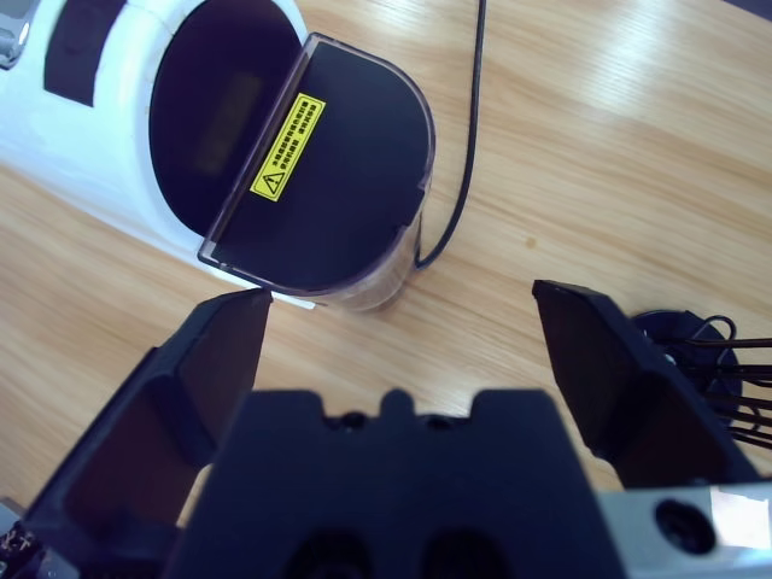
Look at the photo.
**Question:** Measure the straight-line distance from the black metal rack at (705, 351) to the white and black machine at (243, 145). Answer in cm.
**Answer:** approx. 33.3 centimetres

